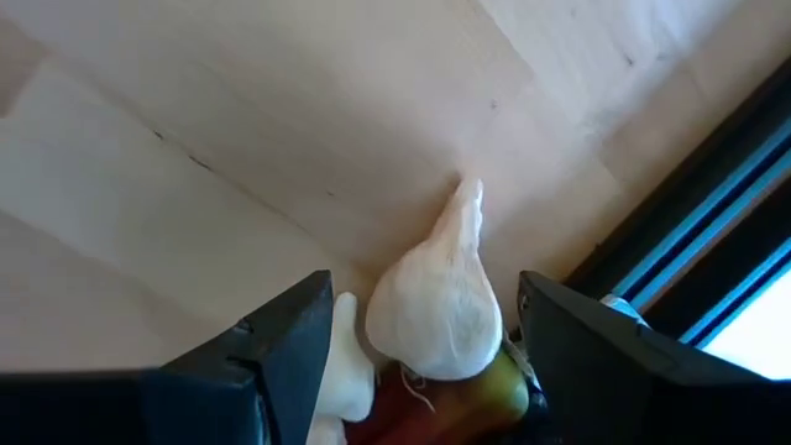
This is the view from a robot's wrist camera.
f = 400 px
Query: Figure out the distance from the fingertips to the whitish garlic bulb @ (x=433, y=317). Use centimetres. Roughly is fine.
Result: 2 centimetres
